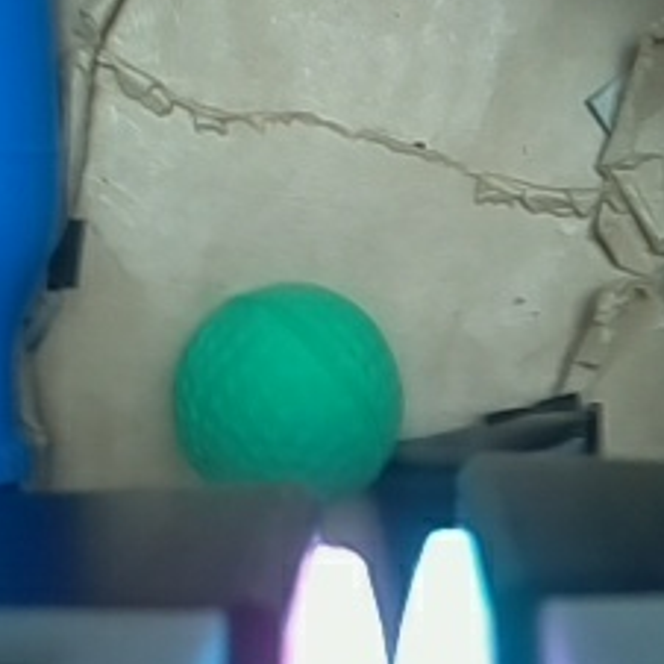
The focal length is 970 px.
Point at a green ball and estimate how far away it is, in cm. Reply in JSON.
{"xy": [292, 395], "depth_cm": 16.2}
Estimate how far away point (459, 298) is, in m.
0.198
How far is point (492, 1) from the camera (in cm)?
19.9
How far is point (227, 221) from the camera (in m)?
0.194
